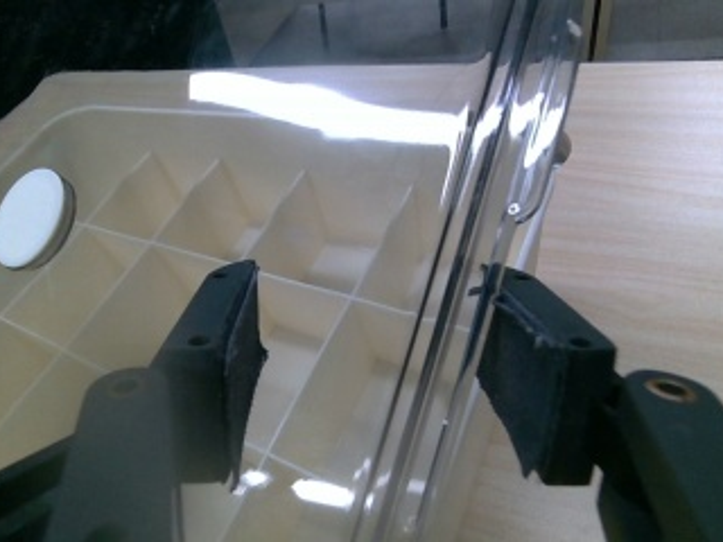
Point (218, 348) vs point (317, 211): is the first one nearer the camera?
Yes

Tell me how far into the scene point (613, 138) sits, measured from the camera. I need it in inches.
10.8 inches

Compare point (608, 495) with point (658, 57): which one is closer to the camera?
Point (608, 495)

Work out how far point (658, 321) is from the camera's viewpoint. I need it in inches.
8.1 inches

